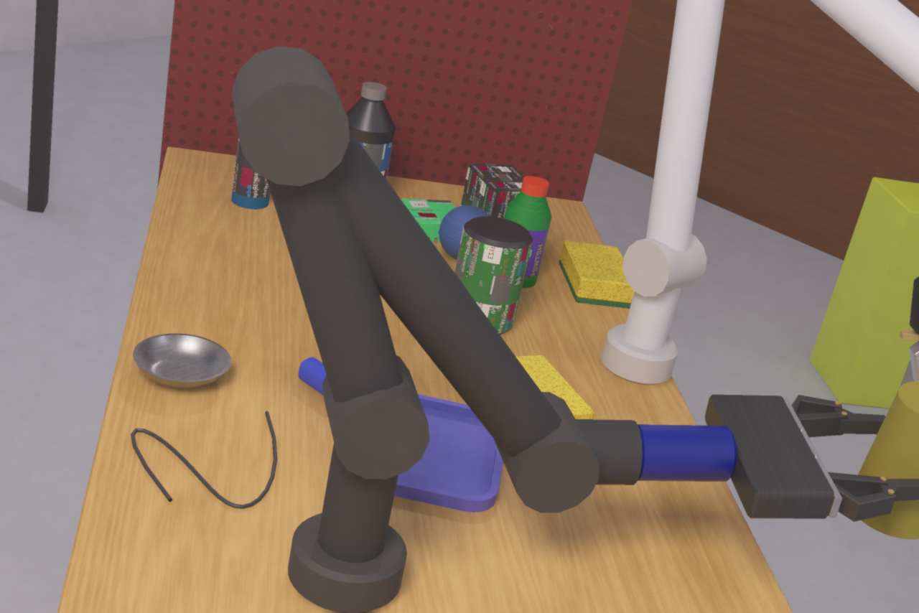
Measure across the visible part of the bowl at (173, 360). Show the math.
True size ~ 8.6 cm
Opposite edges: (134, 357), (230, 365)
Size in the image = sqrt((230 - 134)**2 + (365 - 357)**2) = 96 px
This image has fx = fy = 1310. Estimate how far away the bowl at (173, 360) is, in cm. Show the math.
Depth = focal length * true size / size in the image = 1310 * 8.6 / 96 = 117.4 cm
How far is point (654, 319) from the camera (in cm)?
133.8
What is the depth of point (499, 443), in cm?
97.9
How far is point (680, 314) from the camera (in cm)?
374.6
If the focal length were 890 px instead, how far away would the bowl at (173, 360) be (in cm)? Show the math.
Depth = focal length * true size / size in the image = 890 * 8.6 / 96 = 79.7 cm
